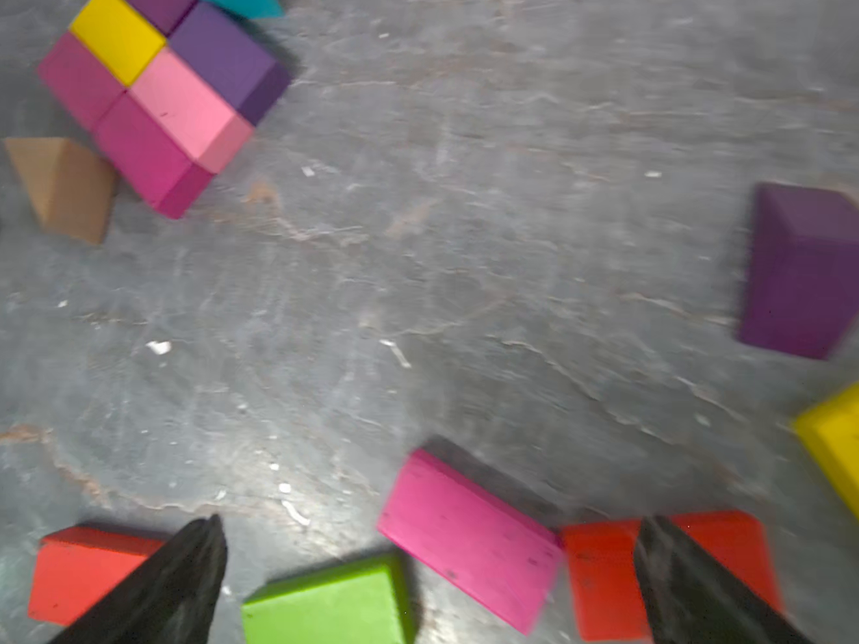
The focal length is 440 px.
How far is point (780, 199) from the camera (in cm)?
15.2
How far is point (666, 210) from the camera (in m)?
0.17
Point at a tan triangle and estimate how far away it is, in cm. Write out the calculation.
Location: (34, 152)
Edges: (35, 138), (35, 211)
Size in the image = 211 − 138 = 73 px
Physical size ≈ 3.5 cm
Distance = focal length × physical size / size in the image = 440 × 3.5 / 73 = 21.1 cm
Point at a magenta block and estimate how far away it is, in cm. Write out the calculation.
Location: (445, 520)
Edges: (448, 578), (498, 500)
Size in the image = √((498 − 448)² + (578 − 500)²) = 93 px
Physical size ≈ 3.0 cm
Distance = focal length × physical size / size in the image = 440 × 3.0 / 93 = 14.2 cm
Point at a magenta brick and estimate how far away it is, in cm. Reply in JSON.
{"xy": [167, 179], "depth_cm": 20.5}
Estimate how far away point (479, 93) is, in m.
0.20
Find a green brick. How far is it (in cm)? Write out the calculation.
Location: (328, 623)
Edges: (247, 643), (410, 604)
Size in the image = √((410 − 247)² + (643 − 604)²) = 168 px
Physical size ≈ 6.2 cm
Distance = focal length × physical size / size in the image = 440 × 6.2 / 168 = 16.2 cm
